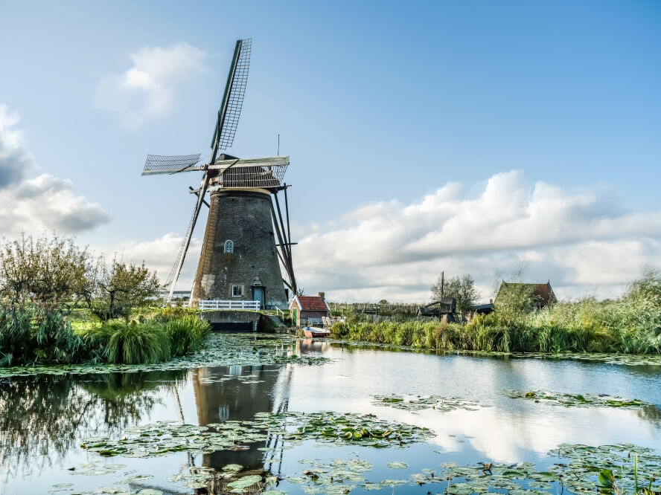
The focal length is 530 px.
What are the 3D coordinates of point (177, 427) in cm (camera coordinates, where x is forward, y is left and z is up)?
(594, 169, -200)

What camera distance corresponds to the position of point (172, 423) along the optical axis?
625cm

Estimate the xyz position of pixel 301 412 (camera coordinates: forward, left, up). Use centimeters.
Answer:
(702, 38, -217)

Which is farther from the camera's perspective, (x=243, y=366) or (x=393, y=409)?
(x=243, y=366)

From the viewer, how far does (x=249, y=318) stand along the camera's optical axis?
2919cm

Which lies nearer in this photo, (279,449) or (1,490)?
(1,490)

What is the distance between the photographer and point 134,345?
12073mm

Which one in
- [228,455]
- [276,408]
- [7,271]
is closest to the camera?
[228,455]

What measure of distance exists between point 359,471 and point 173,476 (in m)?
1.52

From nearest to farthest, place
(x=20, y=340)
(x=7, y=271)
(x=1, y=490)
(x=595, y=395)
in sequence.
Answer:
(x=1, y=490), (x=595, y=395), (x=20, y=340), (x=7, y=271)

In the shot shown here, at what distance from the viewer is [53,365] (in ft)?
37.4

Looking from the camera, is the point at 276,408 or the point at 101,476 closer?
the point at 101,476

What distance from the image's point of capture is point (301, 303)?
29972 millimetres

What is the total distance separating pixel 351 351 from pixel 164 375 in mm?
8188

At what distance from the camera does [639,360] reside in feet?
49.8

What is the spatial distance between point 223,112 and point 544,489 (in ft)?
98.2

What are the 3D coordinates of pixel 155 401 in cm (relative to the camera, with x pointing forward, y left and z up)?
(770, 250, -222)

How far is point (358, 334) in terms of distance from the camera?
2466 cm

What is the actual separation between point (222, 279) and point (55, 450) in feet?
81.9

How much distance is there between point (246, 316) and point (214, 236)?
15.8 feet

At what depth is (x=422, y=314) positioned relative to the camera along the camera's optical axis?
35.1 meters

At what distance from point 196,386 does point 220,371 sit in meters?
2.16

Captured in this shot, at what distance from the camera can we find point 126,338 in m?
12.1
